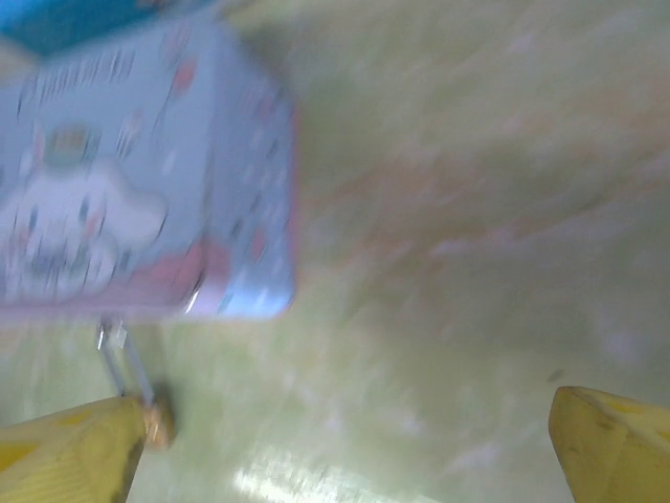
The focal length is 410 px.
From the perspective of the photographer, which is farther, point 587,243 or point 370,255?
point 370,255

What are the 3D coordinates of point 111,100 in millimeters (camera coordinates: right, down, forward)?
(-101, -68, 180)

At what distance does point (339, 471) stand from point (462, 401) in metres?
0.07

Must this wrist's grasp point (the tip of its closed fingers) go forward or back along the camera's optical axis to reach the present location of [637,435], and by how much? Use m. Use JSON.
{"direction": "back", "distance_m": 0.025}

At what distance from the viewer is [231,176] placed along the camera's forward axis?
16.4 cm

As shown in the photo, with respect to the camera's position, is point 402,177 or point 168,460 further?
point 168,460

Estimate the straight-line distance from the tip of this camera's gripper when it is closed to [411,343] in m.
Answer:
0.10

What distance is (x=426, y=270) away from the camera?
18.9 cm

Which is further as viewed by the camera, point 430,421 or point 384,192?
point 384,192

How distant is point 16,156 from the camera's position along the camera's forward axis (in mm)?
202

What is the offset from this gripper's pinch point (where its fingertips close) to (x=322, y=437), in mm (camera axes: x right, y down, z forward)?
(-9, 52, 101)

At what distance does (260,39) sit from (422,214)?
0.16 meters

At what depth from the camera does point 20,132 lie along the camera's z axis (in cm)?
20.4

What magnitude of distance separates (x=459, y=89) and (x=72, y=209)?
0.19m

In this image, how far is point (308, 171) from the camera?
223 millimetres

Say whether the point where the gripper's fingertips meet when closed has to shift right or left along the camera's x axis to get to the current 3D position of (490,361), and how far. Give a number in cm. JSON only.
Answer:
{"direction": "right", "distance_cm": 6.3}

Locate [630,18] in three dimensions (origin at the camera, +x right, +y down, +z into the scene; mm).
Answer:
(126, -101, 174)

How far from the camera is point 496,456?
0.539 ft

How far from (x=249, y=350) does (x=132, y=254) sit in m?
0.08

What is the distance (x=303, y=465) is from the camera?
0.638 ft

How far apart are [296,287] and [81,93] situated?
0.452ft

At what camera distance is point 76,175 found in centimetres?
18.1

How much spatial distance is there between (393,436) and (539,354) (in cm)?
7.2

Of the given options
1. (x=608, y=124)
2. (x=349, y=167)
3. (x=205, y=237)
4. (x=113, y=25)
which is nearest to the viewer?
(x=205, y=237)

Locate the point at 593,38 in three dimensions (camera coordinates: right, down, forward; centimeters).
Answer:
(11.3, -9.5, 17.8)

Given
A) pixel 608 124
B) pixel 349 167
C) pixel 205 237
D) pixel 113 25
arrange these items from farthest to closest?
pixel 113 25
pixel 349 167
pixel 608 124
pixel 205 237

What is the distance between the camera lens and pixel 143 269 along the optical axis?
0.16 meters
